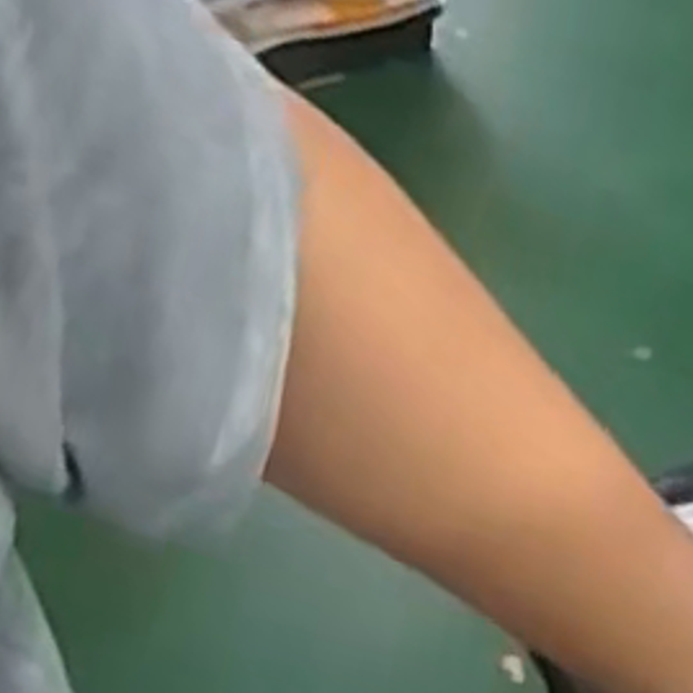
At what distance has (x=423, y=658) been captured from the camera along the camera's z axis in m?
1.478

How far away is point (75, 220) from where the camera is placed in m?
0.252

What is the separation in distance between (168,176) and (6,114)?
6.7 cm

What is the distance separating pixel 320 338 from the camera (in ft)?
1.395

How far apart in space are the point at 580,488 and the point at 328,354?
81mm

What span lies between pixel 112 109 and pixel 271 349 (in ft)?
0.402

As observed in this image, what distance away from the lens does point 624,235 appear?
7.168 ft

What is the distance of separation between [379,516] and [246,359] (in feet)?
0.386

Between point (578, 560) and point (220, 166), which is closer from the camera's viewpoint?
point (220, 166)

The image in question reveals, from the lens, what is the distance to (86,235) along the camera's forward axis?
0.257 metres

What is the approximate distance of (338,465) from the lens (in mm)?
447

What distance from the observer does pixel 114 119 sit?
248mm

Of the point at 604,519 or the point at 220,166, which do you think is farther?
the point at 604,519

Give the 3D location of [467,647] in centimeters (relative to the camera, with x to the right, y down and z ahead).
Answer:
(11.4, 28.4, 146.7)

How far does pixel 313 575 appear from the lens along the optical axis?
1.494 metres

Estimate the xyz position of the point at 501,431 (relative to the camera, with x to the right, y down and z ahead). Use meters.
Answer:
(0.043, 0.024, 0.437)

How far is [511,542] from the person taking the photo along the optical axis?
0.446 m

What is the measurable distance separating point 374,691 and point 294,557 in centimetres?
15.0

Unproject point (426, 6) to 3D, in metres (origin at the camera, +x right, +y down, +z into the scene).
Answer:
(0.117, -0.493, 2.315)

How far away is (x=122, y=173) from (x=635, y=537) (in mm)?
237
